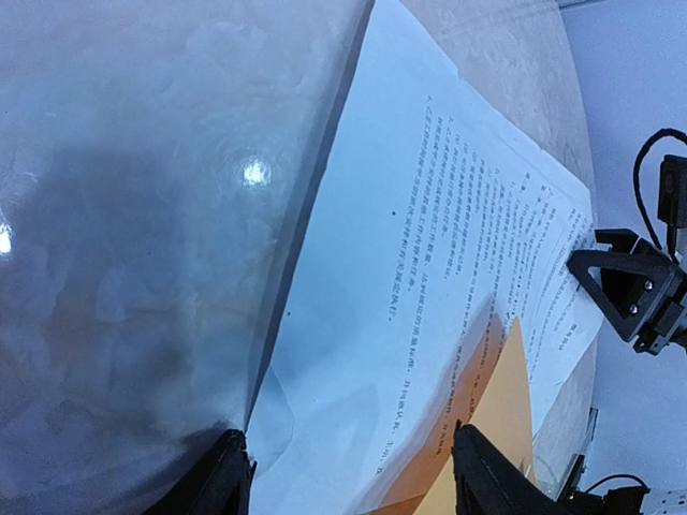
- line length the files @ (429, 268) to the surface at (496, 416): 11.0 centimeters
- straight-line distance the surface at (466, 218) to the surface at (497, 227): 3.5 centimeters
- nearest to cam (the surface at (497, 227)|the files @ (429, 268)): The files @ (429, 268)
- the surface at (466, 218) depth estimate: 17.2 centimeters
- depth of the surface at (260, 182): 10.0 centimeters
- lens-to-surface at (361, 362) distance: 12.7 centimeters
